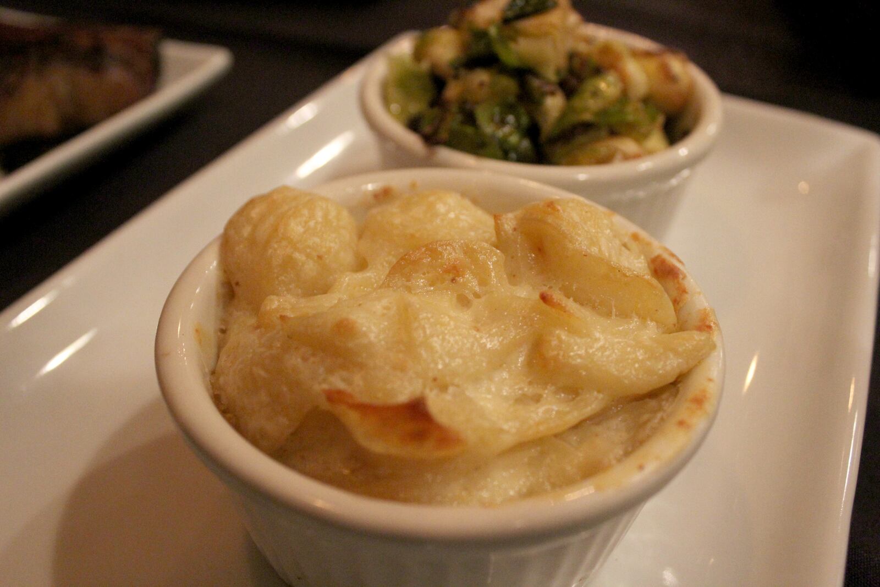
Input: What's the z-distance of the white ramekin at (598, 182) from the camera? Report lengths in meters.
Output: About 0.22 m
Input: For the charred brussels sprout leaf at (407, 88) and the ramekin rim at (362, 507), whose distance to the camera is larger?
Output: The charred brussels sprout leaf
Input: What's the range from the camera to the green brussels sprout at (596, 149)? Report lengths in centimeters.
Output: About 23 cm
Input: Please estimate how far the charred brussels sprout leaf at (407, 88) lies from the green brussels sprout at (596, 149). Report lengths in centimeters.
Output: About 6 cm
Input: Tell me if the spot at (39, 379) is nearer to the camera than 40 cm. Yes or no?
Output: Yes
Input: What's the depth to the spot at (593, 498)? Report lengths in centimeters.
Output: About 14 cm
